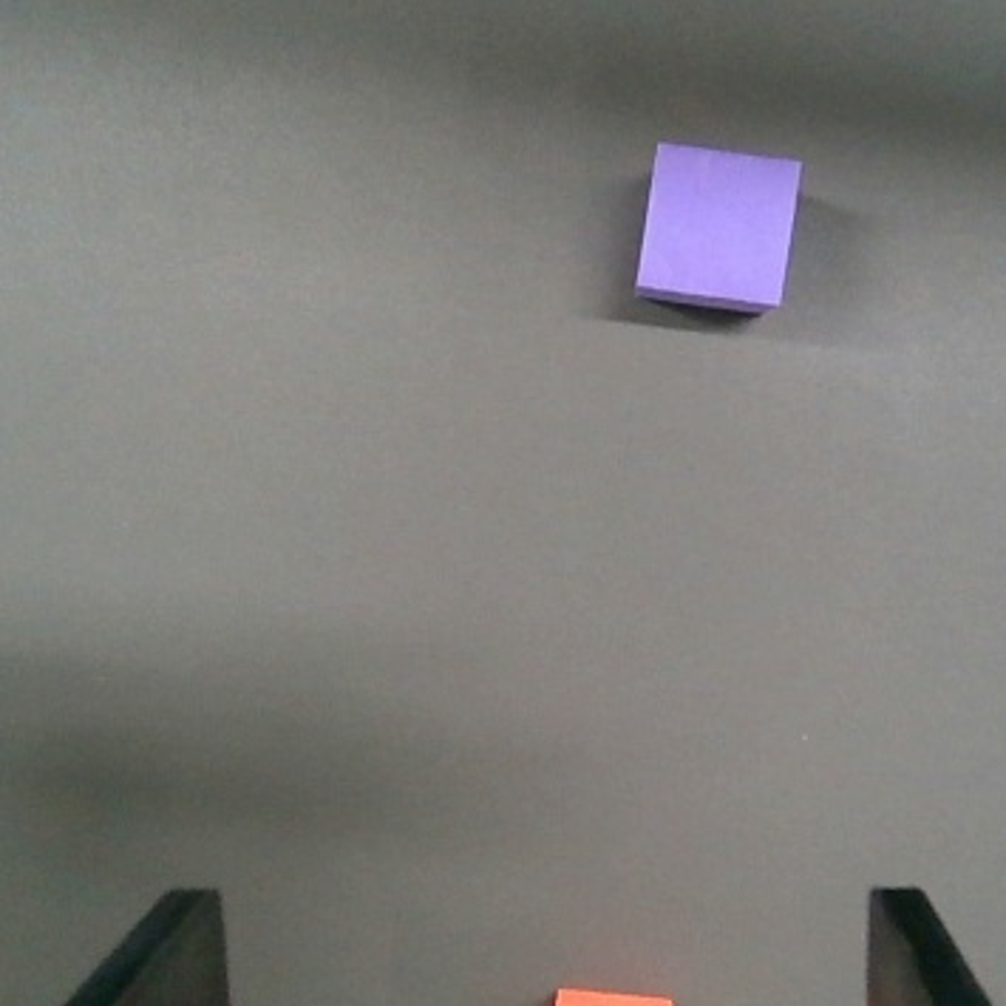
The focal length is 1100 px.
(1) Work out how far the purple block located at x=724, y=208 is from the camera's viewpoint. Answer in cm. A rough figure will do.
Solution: In camera coordinates, the purple block located at x=724, y=208 has a depth of 45 cm.
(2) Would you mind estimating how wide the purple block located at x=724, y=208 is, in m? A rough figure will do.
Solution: The purple block located at x=724, y=208 measures 0.06 m across.
